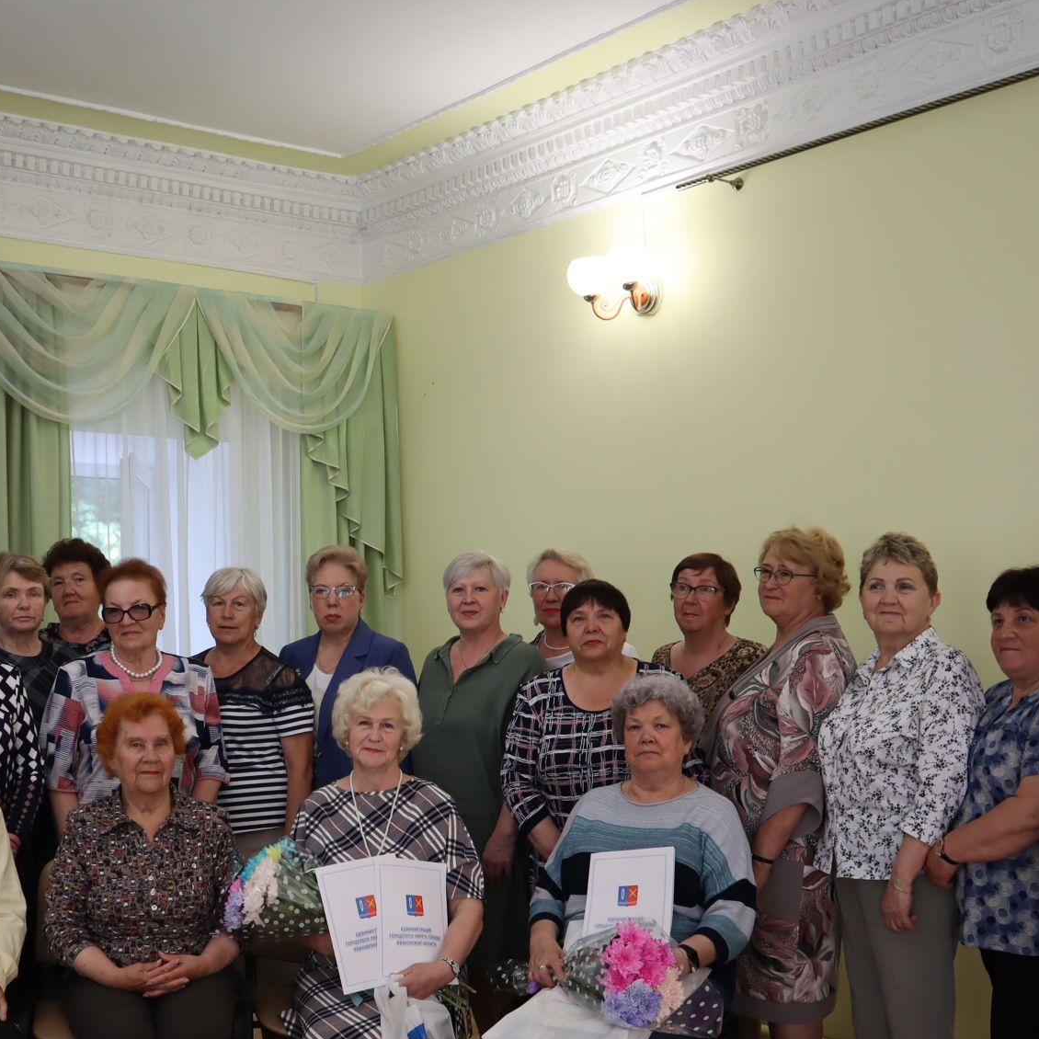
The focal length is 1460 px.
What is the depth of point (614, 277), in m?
5.453
